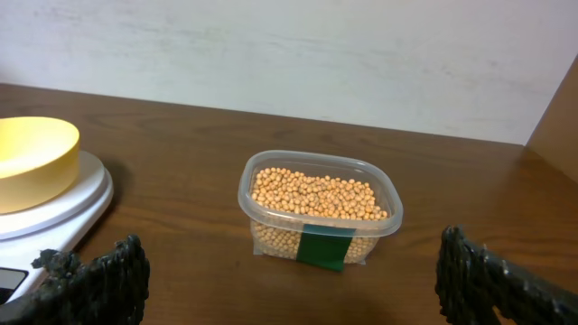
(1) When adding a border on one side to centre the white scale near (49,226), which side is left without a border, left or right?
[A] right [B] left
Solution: [A] right
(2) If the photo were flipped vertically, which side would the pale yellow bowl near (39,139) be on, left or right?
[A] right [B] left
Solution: [B] left
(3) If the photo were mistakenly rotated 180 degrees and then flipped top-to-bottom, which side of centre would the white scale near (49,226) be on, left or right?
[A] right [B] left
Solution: [A] right
